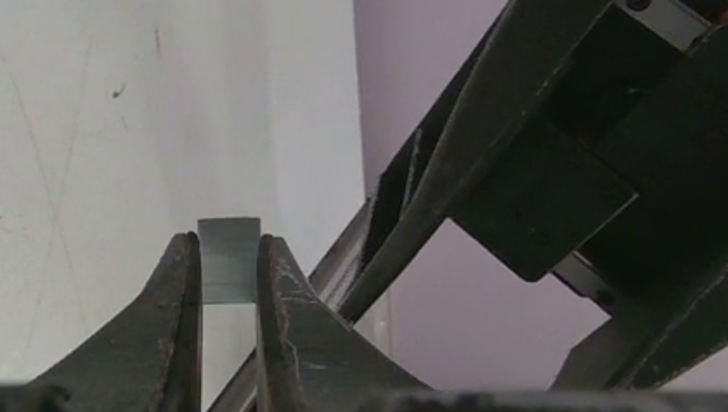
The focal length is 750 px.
(1) Please tell me whether the spot at pixel (507, 158) or the spot at pixel (316, 196) is farther from the camera.
(A) the spot at pixel (316, 196)
(B) the spot at pixel (507, 158)
Solution: (A) the spot at pixel (316, 196)
(2) Straight-line distance, the spot at pixel (160, 42) to the spot at pixel (513, 165)?
(A) 41.0 cm
(B) 26.2 cm
Solution: (B) 26.2 cm
(3) the spot at pixel (32, 362) or the spot at pixel (403, 250) nearer to camera
(A) the spot at pixel (403, 250)
(B) the spot at pixel (32, 362)
Solution: (A) the spot at pixel (403, 250)
(4) Depth of the spot at pixel (160, 42) from the viewer?
(A) 21.7 cm
(B) 42.0 cm
Solution: (B) 42.0 cm
(5) Depth of the spot at pixel (711, 329) from the viewer?
(A) 19.5 cm
(B) 29.5 cm
Solution: (A) 19.5 cm
(6) From this vantage point, how far off is the spot at pixel (513, 165)?
(A) 23.2 cm
(B) 15.4 cm
(C) 6.8 cm
(D) 10.2 cm
Solution: (A) 23.2 cm
(7) How far off is the spot at pixel (32, 362) from the spot at pixel (403, 250)?
(A) 94.2 cm
(B) 185.3 cm
(C) 24.4 cm
(D) 47.9 cm
Solution: (C) 24.4 cm
